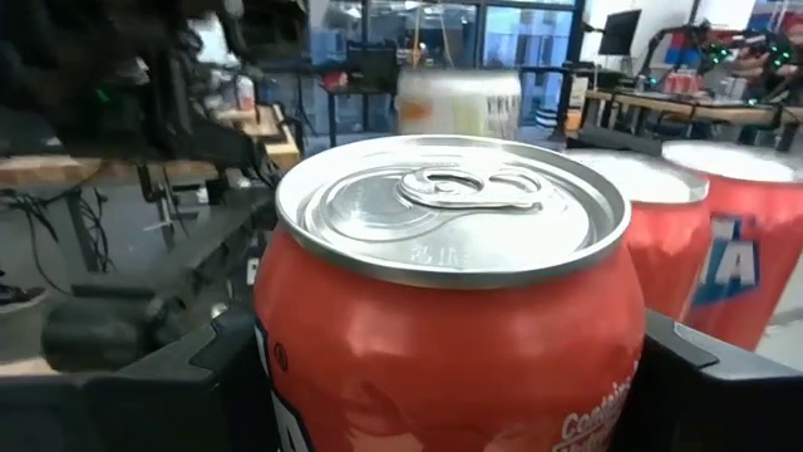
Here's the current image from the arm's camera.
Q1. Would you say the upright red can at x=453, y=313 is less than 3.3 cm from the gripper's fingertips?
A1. Nope

